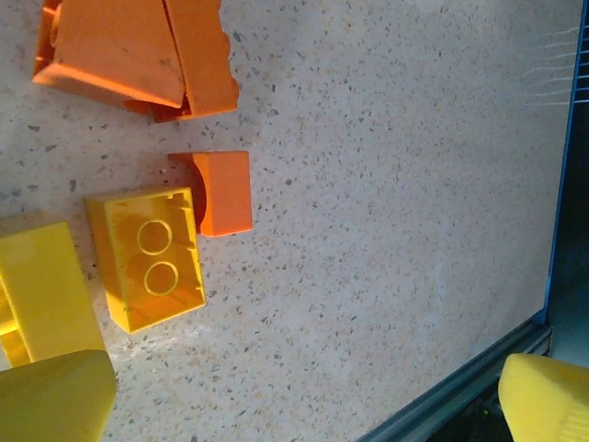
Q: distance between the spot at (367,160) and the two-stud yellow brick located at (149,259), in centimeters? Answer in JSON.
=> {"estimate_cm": 16.0}
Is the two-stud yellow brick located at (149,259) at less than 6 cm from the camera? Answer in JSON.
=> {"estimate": false}
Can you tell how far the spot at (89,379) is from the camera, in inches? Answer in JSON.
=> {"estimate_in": 3.3}
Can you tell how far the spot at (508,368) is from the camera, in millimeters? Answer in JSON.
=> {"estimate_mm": 88}
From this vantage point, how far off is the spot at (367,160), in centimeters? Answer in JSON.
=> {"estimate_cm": 25.6}
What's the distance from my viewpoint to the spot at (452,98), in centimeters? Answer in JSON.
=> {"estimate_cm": 32.3}
